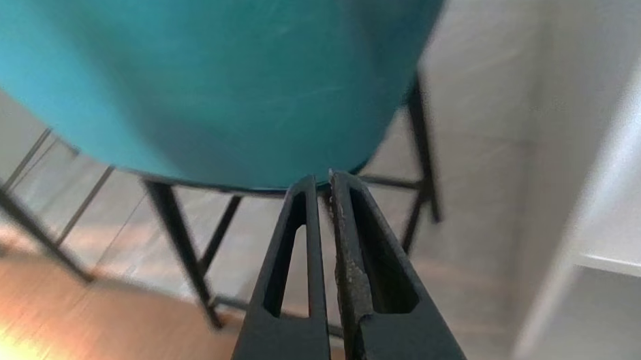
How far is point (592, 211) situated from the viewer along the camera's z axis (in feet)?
1.080

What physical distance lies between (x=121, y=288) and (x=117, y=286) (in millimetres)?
15

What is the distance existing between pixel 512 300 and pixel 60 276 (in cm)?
106.1

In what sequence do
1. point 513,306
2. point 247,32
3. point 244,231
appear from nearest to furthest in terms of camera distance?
point 247,32, point 513,306, point 244,231

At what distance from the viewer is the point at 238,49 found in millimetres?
249

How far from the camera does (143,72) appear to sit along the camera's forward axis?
0.270 m

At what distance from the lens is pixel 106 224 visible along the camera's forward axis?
1.160m

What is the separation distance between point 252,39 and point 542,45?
3.974 feet

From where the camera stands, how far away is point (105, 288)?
3.370ft

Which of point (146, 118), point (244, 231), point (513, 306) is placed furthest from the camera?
point (244, 231)

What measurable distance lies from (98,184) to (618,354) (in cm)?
127.8

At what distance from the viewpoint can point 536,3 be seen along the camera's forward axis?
1.349 meters

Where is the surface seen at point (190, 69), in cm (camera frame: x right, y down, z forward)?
(-7.8, -6.6, 26.2)

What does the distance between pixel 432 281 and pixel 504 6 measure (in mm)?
934

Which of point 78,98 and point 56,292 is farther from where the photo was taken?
point 56,292

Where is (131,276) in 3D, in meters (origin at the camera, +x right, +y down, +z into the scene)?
(-0.462, 0.237, 1.035)

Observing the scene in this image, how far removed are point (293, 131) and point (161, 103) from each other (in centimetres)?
9.4

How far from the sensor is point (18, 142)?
4.396 feet

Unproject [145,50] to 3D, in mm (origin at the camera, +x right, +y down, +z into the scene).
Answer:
(-102, -75, 252)

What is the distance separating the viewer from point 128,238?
1112 millimetres

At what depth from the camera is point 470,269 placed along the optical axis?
0.887 m

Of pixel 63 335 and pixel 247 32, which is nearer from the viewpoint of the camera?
pixel 247 32

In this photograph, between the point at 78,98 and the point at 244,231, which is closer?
the point at 78,98
